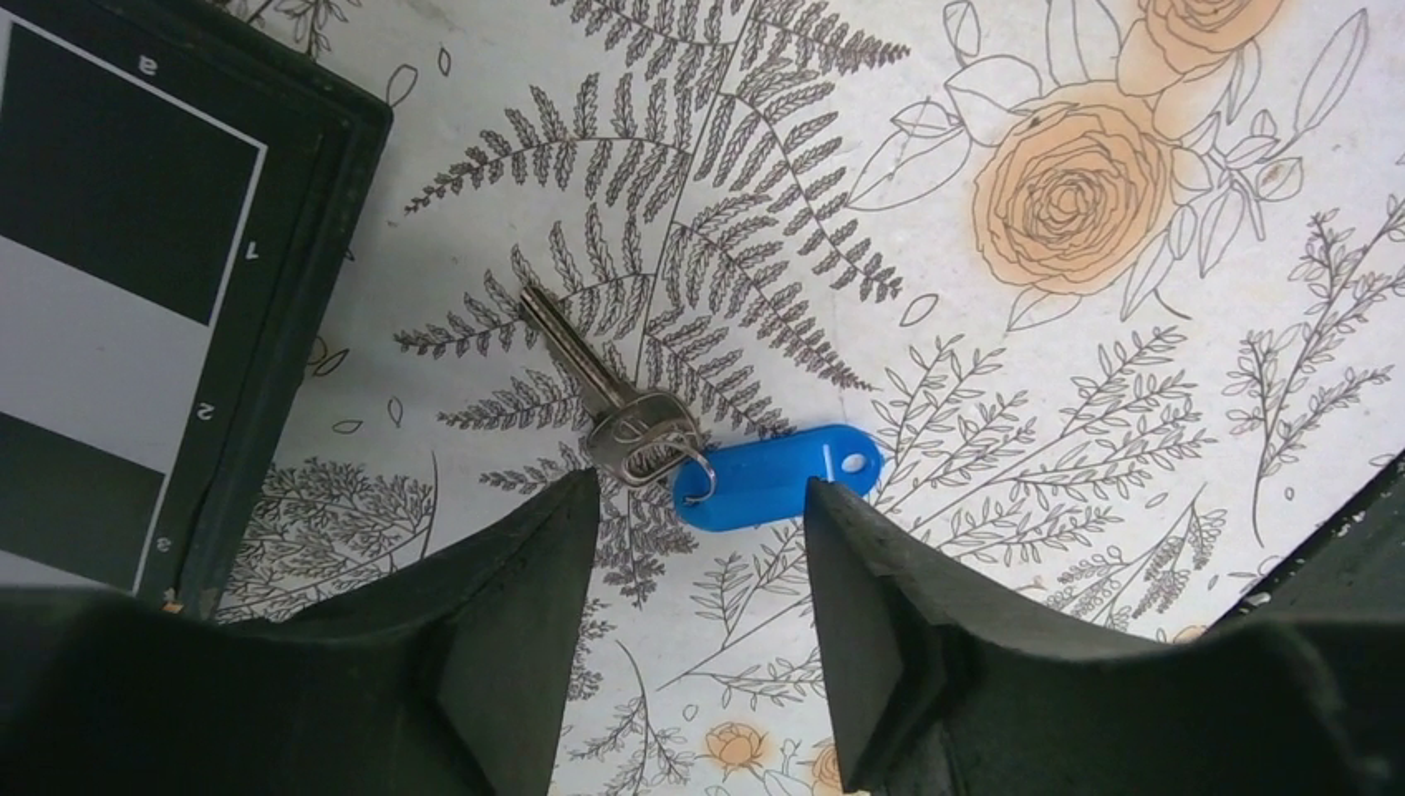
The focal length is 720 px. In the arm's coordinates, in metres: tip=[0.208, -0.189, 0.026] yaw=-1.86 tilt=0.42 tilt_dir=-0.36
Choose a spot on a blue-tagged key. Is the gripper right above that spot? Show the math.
Blue-tagged key: at (771, 476)
Where the gripper would land: (694, 461)
Error right in the image ≈ 0.018 m
Error up in the image ≈ -0.003 m
Image right, in the arm's axes = (cos(yaw), sin(yaw)) = (cos(-1.86), sin(-1.86)) = (-0.285, -0.958)
Image up, in the arm's axes = (-sin(yaw), cos(yaw)) = (0.958, -0.285)
Move = error right × image right + error up × image up = 0.018 × (-0.285, -0.958) + (-0.003) × (0.958, -0.285) = (-0.008, -0.016) m
New position = tip + move = (0.208, -0.189) + (-0.008, -0.016) = (0.200, -0.205) m
Length of the move = √((-0.008)² + (-0.016)²) = 0.018 m
Lined up (within 0.02 m)? 0.018 < 0.02, so yes
